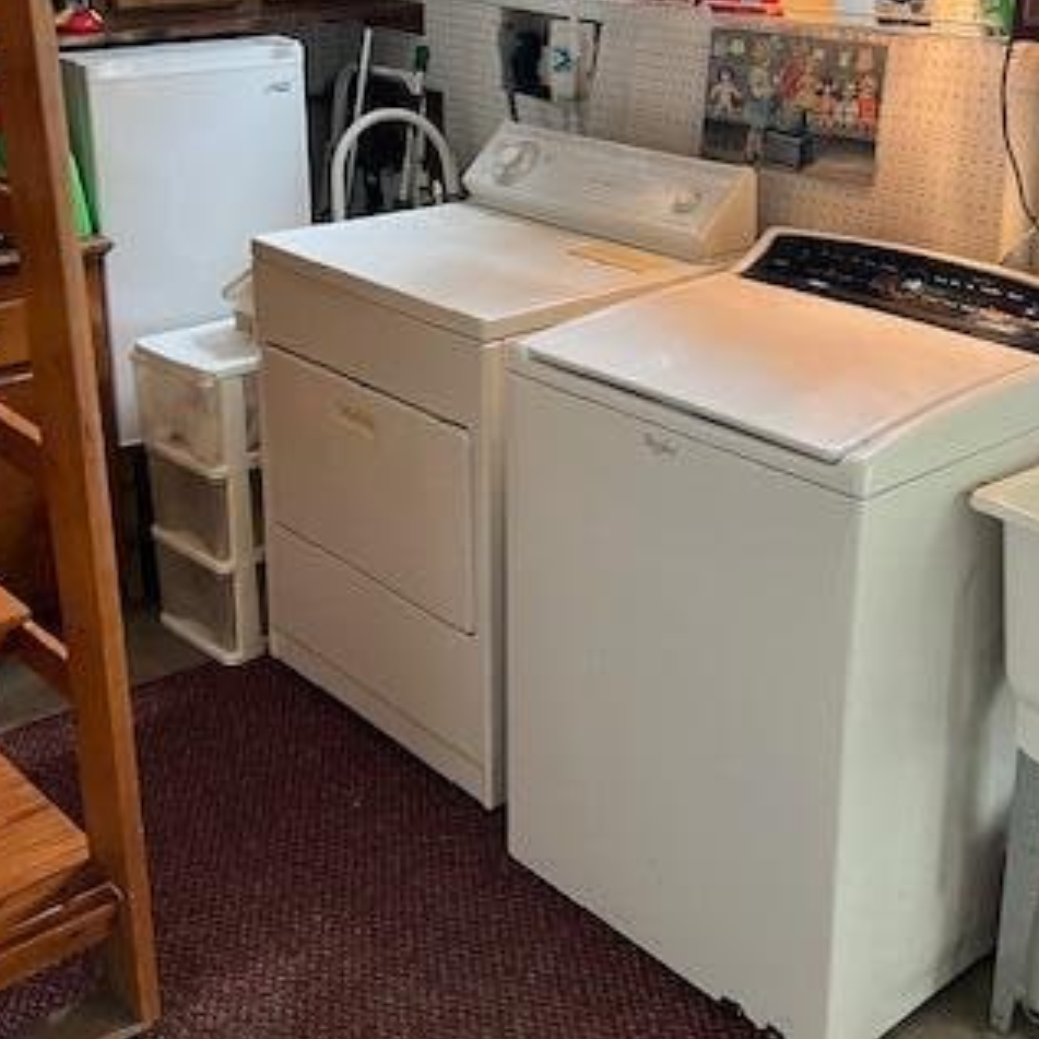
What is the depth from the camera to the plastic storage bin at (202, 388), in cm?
305.9
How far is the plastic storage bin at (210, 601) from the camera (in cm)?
317.0
